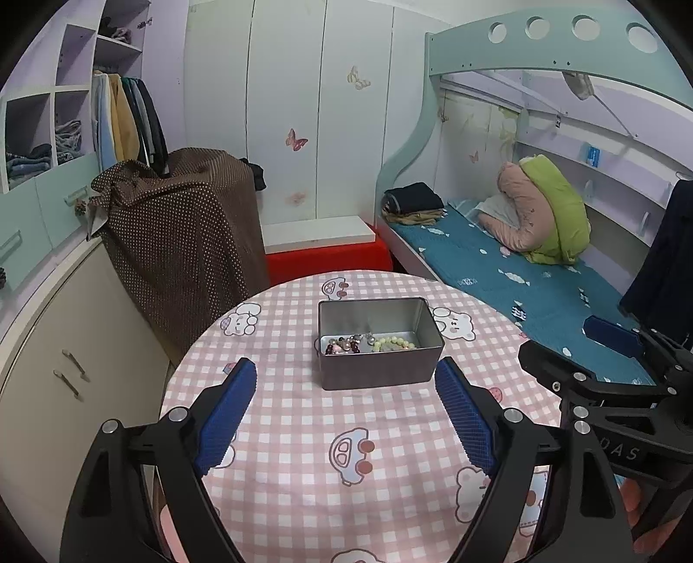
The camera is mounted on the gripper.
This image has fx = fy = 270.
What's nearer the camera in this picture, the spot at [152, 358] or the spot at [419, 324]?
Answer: the spot at [419, 324]
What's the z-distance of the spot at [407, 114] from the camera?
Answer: 135.6 cm
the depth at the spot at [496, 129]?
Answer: 149.3 cm
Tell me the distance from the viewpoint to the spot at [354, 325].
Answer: 38.1 cm
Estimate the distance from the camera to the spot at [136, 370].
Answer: 73.2 cm
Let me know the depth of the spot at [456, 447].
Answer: 24.8 cm
